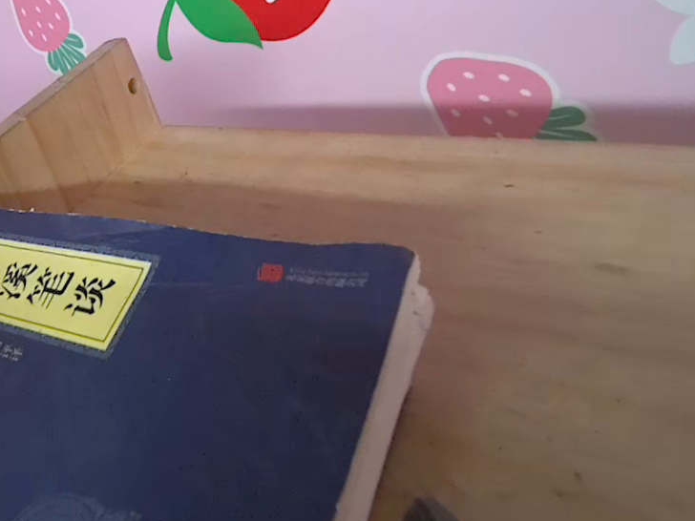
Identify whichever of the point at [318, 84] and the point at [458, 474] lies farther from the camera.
The point at [318, 84]
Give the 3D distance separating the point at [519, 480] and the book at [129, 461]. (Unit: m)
Approximately 0.087 metres
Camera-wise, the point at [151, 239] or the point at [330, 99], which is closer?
The point at [151, 239]
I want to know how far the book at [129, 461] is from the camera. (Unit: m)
Approximately 0.156 metres
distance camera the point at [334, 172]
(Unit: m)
Approximately 0.262 metres
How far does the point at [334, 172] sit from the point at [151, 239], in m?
Approximately 0.088 metres
